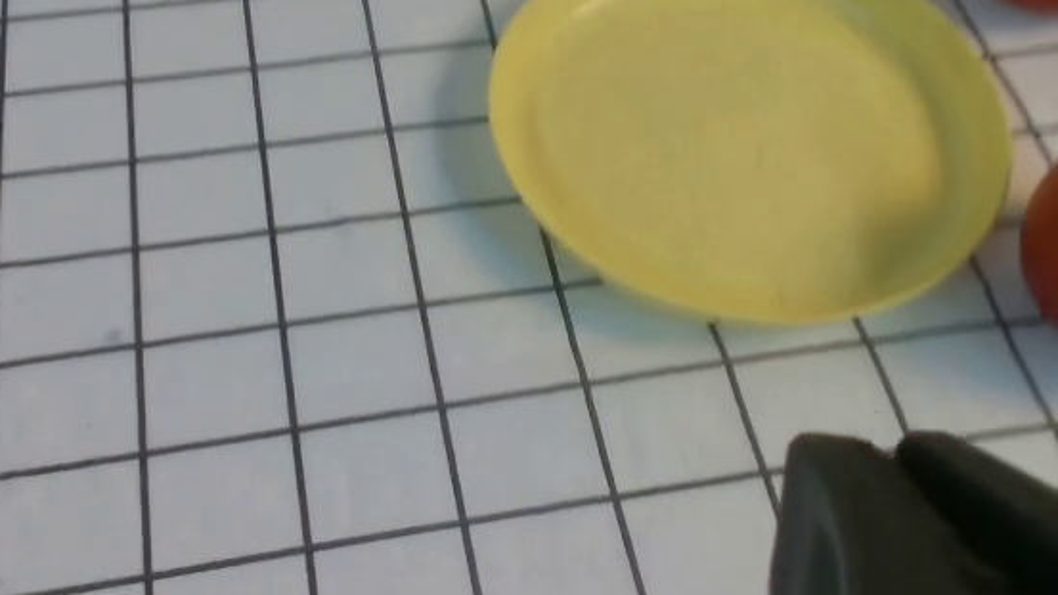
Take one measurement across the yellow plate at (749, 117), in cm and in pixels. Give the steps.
Real size ≈ 18.6 cm
Opposite edges: (491, 110), (1010, 143)
Size in the image = √((1010 − 491)² + (143 − 110)²) = 520 px
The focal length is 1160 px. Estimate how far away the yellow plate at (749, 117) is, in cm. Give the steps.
Depth = focal length × real size ÷ size in the image = 1160 × 18.6 ÷ 520 = 41.5 cm
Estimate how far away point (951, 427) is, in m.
0.38
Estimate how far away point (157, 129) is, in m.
0.44
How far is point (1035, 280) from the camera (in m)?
0.39
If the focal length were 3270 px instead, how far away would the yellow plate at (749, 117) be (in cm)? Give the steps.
Depth = focal length × real size ÷ size in the image = 3270 × 18.6 ÷ 520 = 117.0 cm
